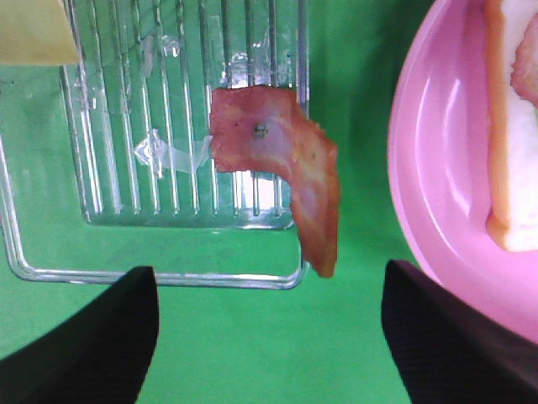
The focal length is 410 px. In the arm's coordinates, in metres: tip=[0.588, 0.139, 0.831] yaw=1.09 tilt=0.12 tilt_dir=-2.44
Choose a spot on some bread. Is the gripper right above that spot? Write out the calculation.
Bread: at (513, 157)
Where the gripper would land: (285, 187)
Gap right in the image ≈ 0.096 m
Gap up in the image ≈ 0.026 m
Image right, in the arm's axes = (cos(yaw), sin(yaw)) = (cos(1.09), sin(1.09)) = (0.462, 0.887)
Image up, in the arm's axes = (-sin(yaw), cos(yaw)) = (-0.887, 0.462)
Move = gap right · image right + gap up · image up = 0.096 · (0.462, 0.887) + 0.026 · (-0.887, 0.462) = (0.021, 0.097) m
New position = tip + move = (0.588, 0.139) + (0.021, 0.097) = (0.609, 0.236) m
Length of the move = √(0.021² + 0.097²) = 0.099 m
Lined up (within 0.02 m)? 0.099 ≥ 0.02, so no
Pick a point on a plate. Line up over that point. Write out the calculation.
Plate: at (438, 134)
Where the gripper would land: (285, 187)
Gap right in the image ≈ 0.069 m
Gap up in the image ≈ 0.032 m
Image right, in the arm's axes = (cos(yaw), sin(yaw)) = (cos(1.09), sin(1.09)) = (0.462, 0.887)
Image up, in the arm's axes = (-sin(yaw), cos(yaw)) = (-0.887, 0.462)
Move = gap right · image right + gap up · image up = 0.069 · (0.462, 0.887) + 0.032 · (-0.887, 0.462) = (0.003, 0.076) m
New position = tip + move = (0.588, 0.139) + (0.003, 0.076) = (0.591, 0.215) m
Length of the move = √(0.003² + 0.076²) = 0.076 m
Lined up before moving (within 0.02 m)? 0.076 ≥ 0.02, so no
